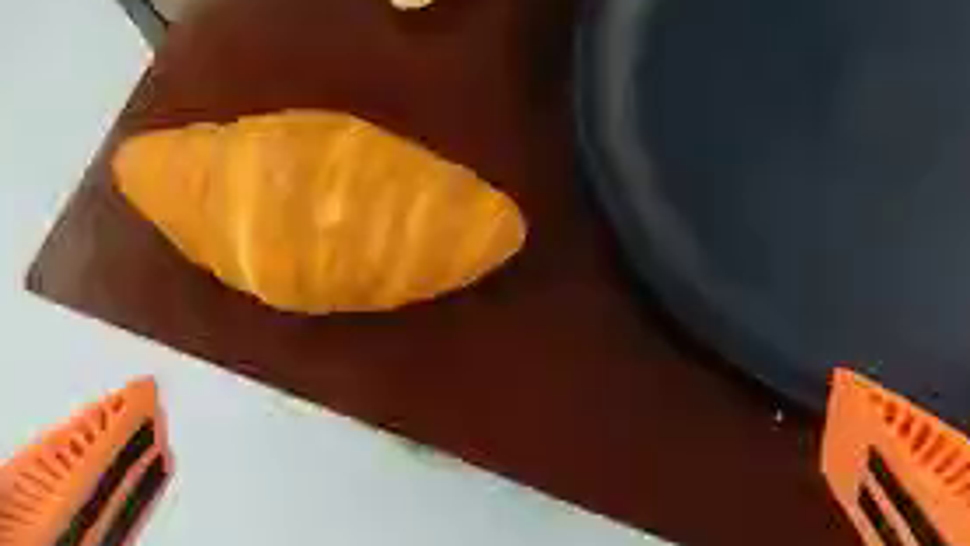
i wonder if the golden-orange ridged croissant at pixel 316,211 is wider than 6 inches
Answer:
nope
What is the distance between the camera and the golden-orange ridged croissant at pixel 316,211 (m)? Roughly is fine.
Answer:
0.26
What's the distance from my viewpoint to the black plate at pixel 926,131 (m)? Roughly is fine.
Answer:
0.32
